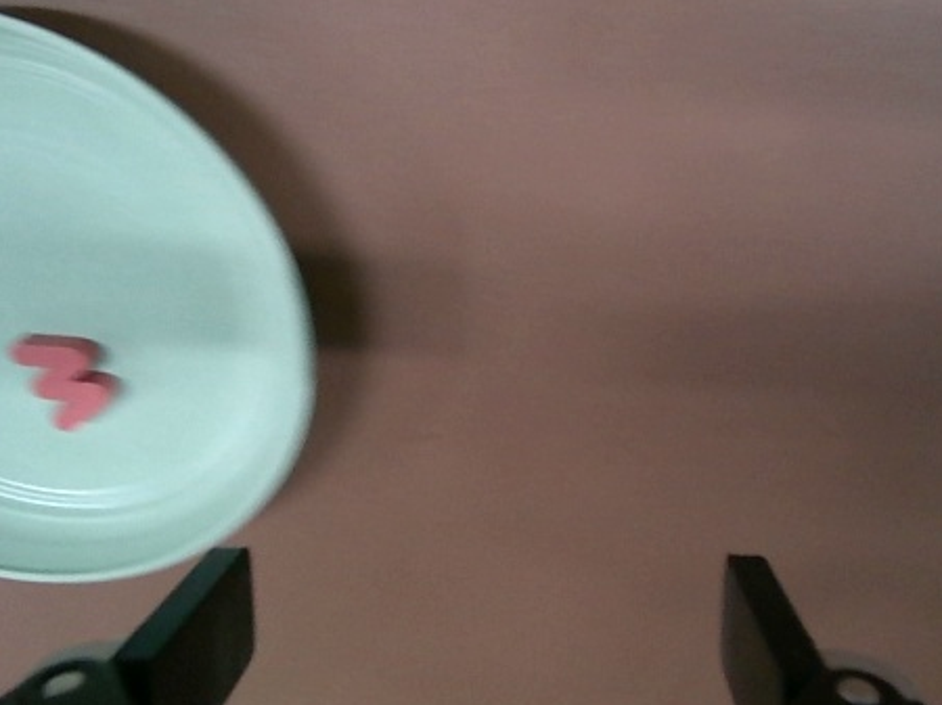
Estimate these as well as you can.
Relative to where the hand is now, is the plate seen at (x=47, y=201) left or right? left
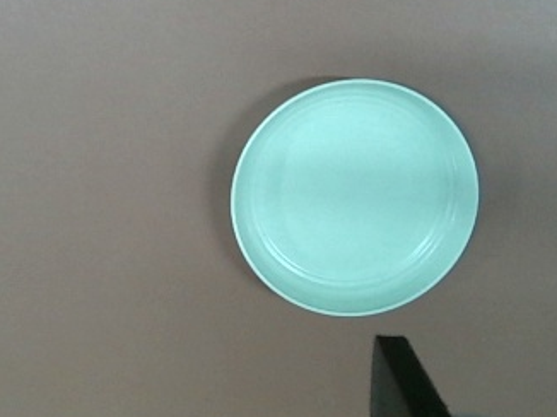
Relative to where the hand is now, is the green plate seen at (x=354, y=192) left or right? right
